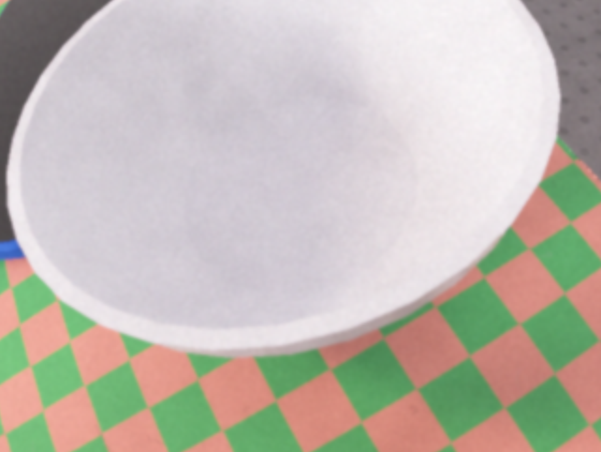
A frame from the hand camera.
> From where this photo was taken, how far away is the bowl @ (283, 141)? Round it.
Seen from the camera, the bowl @ (283, 141) lies at a depth of 15 cm.
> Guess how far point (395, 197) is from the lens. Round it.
The distance between the lens and point (395, 197) is 13 cm.
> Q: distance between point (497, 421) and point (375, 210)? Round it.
Point (375, 210) lies at a distance from point (497, 421) of about 5 cm.
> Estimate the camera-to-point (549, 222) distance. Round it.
Along the camera's viewing axis, point (549, 222) is 12 cm out.
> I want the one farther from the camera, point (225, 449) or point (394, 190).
Of the pair point (225, 449) and point (394, 190), the one farther out is point (394, 190).
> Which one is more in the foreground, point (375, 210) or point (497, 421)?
Looking at point (375, 210) and point (497, 421), what sits nearer the lens is point (497, 421).
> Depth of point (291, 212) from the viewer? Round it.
Relative to the camera, point (291, 212) sits at a depth of 13 cm.
